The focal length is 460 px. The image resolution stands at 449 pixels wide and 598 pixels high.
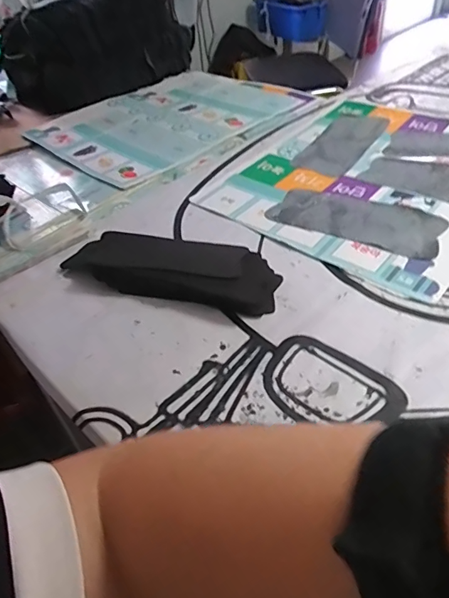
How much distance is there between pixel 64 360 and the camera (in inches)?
19.51

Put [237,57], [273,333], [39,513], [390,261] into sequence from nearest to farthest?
[39,513], [273,333], [390,261], [237,57]

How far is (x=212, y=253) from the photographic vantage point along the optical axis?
0.575 m

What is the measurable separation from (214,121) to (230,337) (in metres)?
0.584

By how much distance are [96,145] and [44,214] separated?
0.216 m

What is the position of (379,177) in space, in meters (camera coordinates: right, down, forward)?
(0.235, -0.186, 0.702)

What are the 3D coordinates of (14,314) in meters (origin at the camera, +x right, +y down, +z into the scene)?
(-0.258, 0.019, 0.567)

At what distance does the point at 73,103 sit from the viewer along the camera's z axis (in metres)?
1.174

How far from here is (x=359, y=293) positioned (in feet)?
1.752

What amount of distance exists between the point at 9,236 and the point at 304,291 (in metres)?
0.468

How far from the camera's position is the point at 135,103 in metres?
1.063

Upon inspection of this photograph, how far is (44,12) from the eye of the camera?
3.178ft

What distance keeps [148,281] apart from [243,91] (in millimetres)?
698

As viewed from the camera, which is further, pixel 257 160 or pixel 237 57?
pixel 237 57

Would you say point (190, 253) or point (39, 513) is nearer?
point (39, 513)

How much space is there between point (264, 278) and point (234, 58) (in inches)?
88.40

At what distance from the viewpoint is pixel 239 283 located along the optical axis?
1.743ft

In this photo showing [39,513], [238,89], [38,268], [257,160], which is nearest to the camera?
[39,513]

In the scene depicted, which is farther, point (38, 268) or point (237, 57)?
point (237, 57)

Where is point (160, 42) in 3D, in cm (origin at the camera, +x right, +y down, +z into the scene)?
(-15.3, -61.6, 111.0)

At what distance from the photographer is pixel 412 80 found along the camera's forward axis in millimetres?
996

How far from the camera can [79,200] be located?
77.9 cm

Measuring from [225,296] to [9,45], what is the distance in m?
0.922
